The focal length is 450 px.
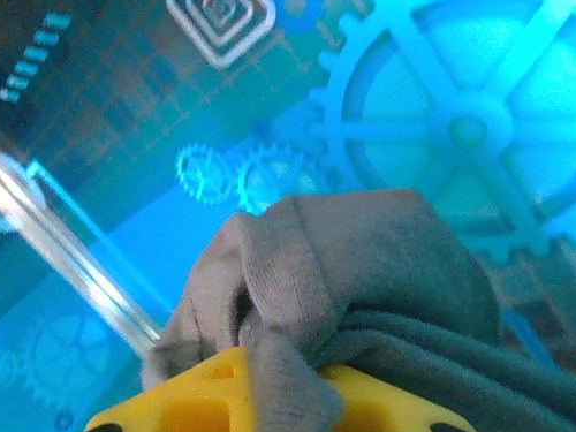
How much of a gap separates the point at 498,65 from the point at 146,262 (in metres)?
0.531

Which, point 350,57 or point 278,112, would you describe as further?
point 278,112

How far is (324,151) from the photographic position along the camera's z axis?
46.1 cm

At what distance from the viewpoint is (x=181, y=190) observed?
567mm

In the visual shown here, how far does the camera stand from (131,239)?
660 millimetres

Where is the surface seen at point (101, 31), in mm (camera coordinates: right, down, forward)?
(-202, -200, 473)

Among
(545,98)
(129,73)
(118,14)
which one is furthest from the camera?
(129,73)

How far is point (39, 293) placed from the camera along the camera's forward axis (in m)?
0.680

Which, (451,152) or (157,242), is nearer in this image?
(451,152)

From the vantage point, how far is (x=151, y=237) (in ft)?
2.107

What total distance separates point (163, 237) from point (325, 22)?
0.379m

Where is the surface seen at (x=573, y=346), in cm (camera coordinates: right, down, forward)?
(29.4, 13.5, 47.8)

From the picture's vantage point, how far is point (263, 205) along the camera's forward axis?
531mm

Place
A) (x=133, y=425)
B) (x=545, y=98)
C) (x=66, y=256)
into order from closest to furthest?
1. (x=133, y=425)
2. (x=545, y=98)
3. (x=66, y=256)

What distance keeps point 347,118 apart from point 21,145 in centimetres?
48.7

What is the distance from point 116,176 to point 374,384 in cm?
58.3

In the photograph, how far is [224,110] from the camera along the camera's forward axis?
0.476 metres

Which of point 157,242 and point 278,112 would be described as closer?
point 278,112

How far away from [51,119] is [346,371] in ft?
2.018

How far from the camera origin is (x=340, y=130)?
1.446ft

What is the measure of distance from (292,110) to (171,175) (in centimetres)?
19.6

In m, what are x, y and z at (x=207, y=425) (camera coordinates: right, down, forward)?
(-0.013, 0.033, 0.072)

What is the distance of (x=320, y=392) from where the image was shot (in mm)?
71
